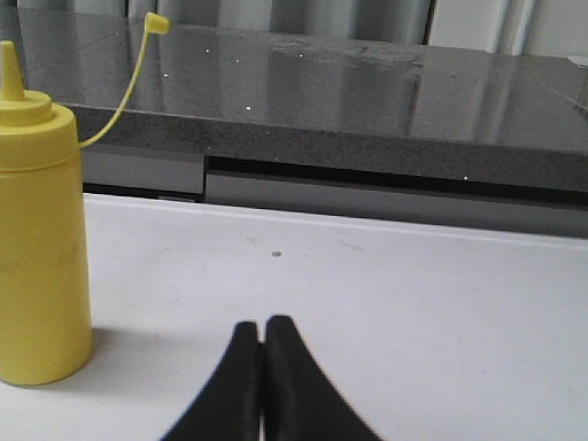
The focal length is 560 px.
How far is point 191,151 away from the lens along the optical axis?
22.17 inches

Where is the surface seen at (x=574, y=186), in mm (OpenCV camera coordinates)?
(274, -33, 573)

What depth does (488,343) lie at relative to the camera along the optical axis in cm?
43.4

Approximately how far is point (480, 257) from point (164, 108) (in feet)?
1.126

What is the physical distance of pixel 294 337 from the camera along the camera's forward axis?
4.16 inches

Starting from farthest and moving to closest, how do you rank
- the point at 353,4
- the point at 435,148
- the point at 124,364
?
1. the point at 353,4
2. the point at 435,148
3. the point at 124,364

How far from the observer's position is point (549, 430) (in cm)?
36.3

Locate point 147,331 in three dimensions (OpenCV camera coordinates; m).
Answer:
(-0.105, 0.079, 0.402)

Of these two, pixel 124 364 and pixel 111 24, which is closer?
pixel 124 364

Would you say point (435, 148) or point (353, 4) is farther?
point (353, 4)

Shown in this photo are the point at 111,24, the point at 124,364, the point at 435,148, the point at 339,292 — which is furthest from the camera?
the point at 111,24

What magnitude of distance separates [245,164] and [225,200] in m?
0.045

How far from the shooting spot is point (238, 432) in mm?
74

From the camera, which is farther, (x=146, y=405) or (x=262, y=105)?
(x=262, y=105)

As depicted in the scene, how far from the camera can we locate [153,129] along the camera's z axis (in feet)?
1.817

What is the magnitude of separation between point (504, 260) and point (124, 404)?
375 mm

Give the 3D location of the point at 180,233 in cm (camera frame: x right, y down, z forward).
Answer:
(-10.8, 1.3, 53.5)

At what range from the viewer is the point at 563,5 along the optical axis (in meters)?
1.078

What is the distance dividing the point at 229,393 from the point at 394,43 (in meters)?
1.099

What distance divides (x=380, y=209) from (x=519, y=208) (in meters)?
0.142

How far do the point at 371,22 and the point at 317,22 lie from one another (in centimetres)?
10.7

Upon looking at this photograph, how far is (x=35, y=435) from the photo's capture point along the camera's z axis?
1.025ft

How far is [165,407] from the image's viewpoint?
342mm
